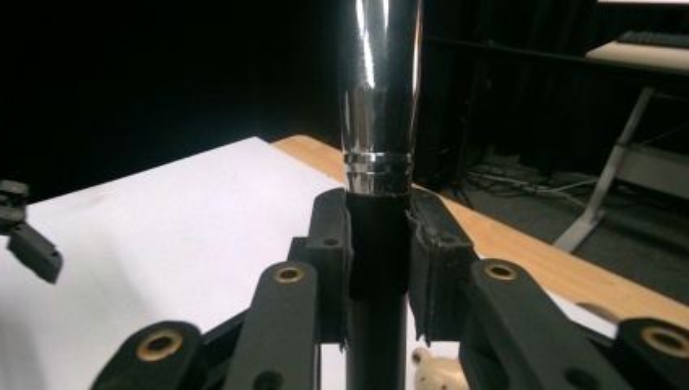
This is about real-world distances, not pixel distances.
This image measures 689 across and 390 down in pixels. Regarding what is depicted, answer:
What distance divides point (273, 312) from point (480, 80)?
5.110 ft

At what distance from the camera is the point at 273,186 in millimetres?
496

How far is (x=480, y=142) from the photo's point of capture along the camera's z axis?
183.3cm

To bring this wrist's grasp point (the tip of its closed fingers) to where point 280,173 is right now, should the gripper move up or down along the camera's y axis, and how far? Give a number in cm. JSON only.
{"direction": "up", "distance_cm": 3.9}

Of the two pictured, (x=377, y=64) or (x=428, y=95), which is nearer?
(x=377, y=64)

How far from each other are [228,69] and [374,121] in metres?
1.092

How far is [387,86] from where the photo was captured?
83 mm

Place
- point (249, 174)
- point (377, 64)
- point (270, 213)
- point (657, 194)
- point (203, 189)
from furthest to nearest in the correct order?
point (657, 194), point (249, 174), point (203, 189), point (270, 213), point (377, 64)

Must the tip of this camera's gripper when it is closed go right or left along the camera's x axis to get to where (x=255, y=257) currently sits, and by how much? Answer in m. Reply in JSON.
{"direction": "left", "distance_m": 0.101}

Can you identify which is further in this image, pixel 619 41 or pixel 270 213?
pixel 619 41

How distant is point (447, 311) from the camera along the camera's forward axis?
77 mm

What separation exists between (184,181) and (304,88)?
925 mm

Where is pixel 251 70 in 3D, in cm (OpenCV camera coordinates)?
(-29.6, -39.5, 112.2)

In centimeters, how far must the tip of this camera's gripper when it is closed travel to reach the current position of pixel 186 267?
30.3

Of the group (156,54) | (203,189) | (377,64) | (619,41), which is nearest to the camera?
(377,64)

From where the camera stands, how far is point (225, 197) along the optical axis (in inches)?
18.34

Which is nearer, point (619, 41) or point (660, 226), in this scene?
point (619, 41)

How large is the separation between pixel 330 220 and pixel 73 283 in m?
0.361

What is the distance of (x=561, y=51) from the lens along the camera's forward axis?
5.335ft

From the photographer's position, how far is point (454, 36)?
55.35 inches

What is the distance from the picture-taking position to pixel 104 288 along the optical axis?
0.329 meters

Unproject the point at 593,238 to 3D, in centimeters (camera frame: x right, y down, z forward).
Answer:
(103.1, 17.9, 144.6)

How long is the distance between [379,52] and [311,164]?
51.5 centimetres

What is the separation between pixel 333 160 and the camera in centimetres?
60.4

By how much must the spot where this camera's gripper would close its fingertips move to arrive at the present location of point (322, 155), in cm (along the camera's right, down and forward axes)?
(-4.6, -7.6, 50.8)

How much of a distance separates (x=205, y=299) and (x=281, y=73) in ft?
3.440

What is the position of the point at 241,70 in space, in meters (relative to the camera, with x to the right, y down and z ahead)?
(-0.318, -0.385, 1.093)
